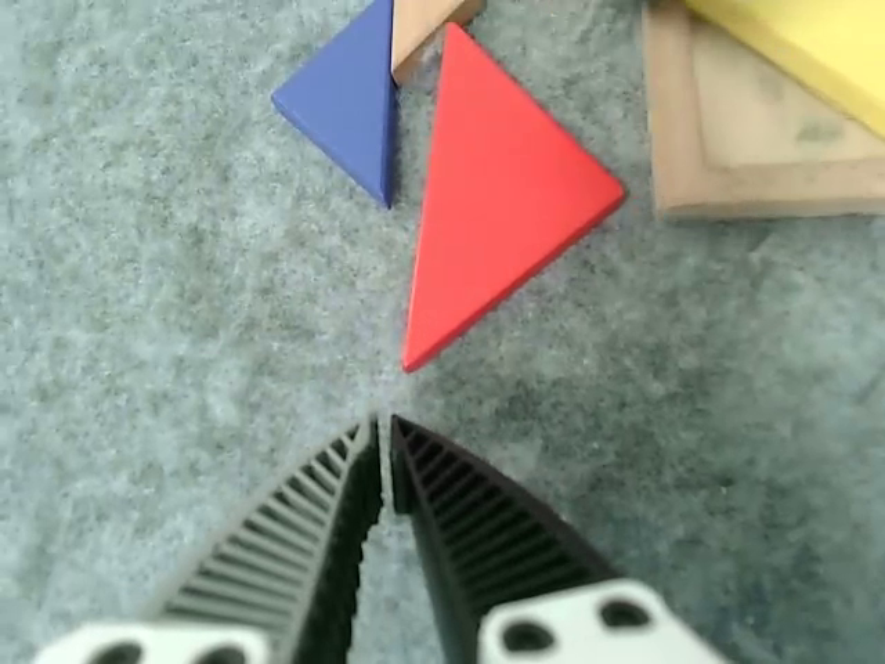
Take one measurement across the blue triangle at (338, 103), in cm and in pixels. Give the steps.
True size: about 3.4 cm
Endpoints: (274, 103), (394, 103)
Size in the image = 394 - 274 = 120 px
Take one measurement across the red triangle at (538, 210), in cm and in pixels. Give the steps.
True size: about 4.4 cm
Endpoints: (425, 196), (602, 219)
Size in the image = sqrt((602 - 425)^2 + (219 - 196)^2) = 178 px
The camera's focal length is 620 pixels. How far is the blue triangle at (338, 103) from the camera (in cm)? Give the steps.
Distance from the camera = focal length * true size / size in the image = 620 * 3.4 / 120 = 17.6 cm
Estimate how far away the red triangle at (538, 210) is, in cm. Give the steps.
Distance from the camera = focal length * true size / size in the image = 620 * 4.4 / 178 = 15.3 cm
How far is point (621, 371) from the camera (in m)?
0.148
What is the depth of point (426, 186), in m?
0.156
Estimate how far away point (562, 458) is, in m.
0.145
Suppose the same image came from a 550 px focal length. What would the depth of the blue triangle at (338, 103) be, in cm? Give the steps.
Distance from the camera = focal length * true size / size in the image = 550 * 3.4 / 120 = 15.6 cm
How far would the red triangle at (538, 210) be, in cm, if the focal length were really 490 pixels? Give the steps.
Distance from the camera = focal length * true size / size in the image = 490 * 4.4 / 178 = 12.1 cm
